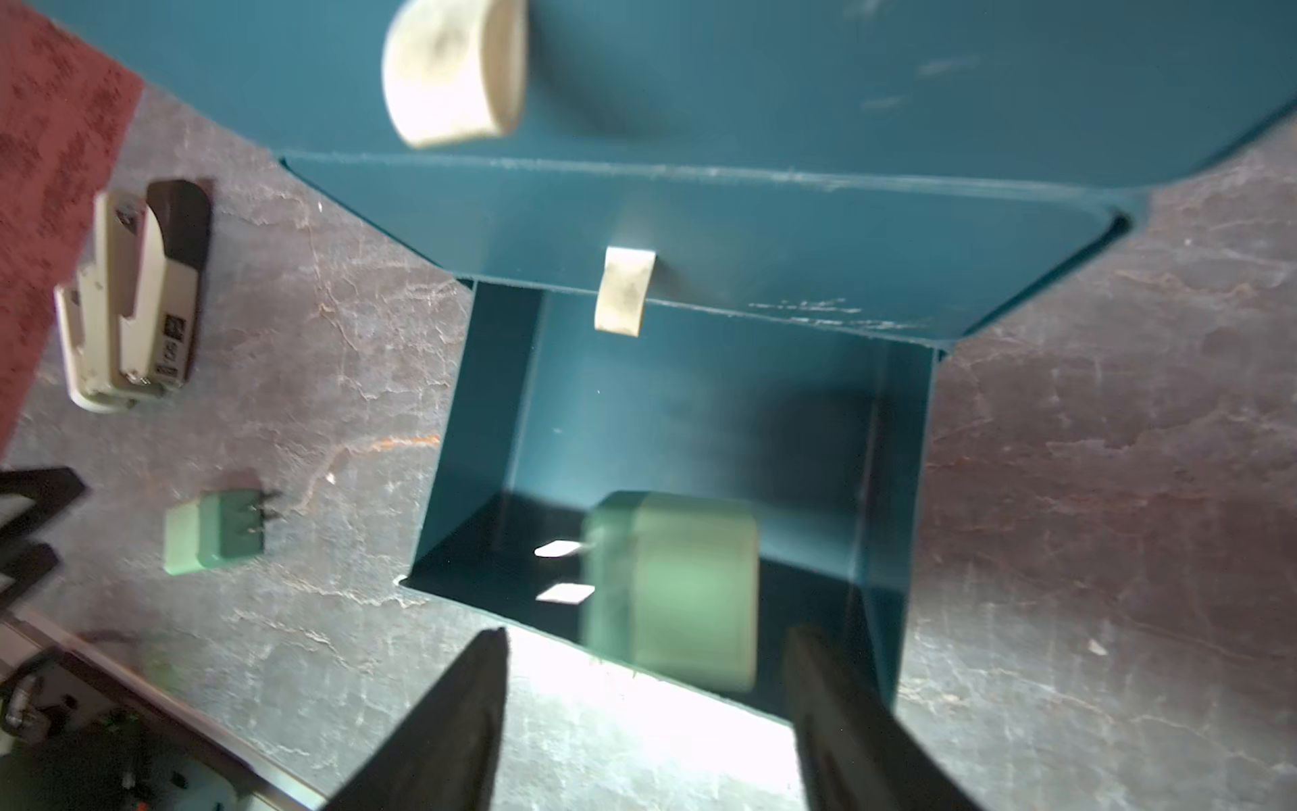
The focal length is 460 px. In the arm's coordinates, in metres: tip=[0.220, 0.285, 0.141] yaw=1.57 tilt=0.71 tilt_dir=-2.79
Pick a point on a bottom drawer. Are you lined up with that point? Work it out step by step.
Bottom drawer: pixel (772, 415)
Spot straight below the gripper: (720, 568)
Offset right in the picture ≈ 0.027 m
Offset up in the picture ≈ 0.067 m
Picture right, in the arm's axes = (cos(yaw), sin(yaw)) = (cos(1.57), sin(1.57)) = (0.001, 1.000)
Picture up, in the arm's axes = (-sin(yaw), cos(yaw)) = (-1.000, 0.001)
Move = offset right · picture right + offset up · picture up = 0.027 · (0.001, 1.000) + 0.067 · (-1.000, 0.001) = (-0.067, 0.027) m
Target = tip + move = (0.220, 0.285) + (-0.067, 0.027) = (0.153, 0.312) m
Length of the move = √((-0.067)² + 0.027²) = 0.072 m
Lined up (within 0.02 m)? 0.072 ≥ 0.02, so no
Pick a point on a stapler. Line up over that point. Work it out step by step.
Stapler: pixel (128, 305)
Spot straight below the gripper: (720, 568)
Offset right in the picture ≈ -0.412 m
Offset up in the picture ≈ 0.152 m
Picture right, in the arm's axes = (cos(yaw), sin(yaw)) = (cos(1.57), sin(1.57)) = (0.001, 1.000)
Picture up, in the arm's axes = (-sin(yaw), cos(yaw)) = (-1.000, 0.001)
Move = offset right · picture right + offset up · picture up = -0.412 · (0.001, 1.000) + 0.152 · (-1.000, 0.001) = (-0.152, -0.412) m
Target = tip + move = (0.220, 0.285) + (-0.152, -0.412) = (0.068, -0.127) m
Length of the move = √((-0.152)² + (-0.412)²) = 0.439 m
Lined up before moving (within 0.02 m)? 0.439 ≥ 0.02, so no
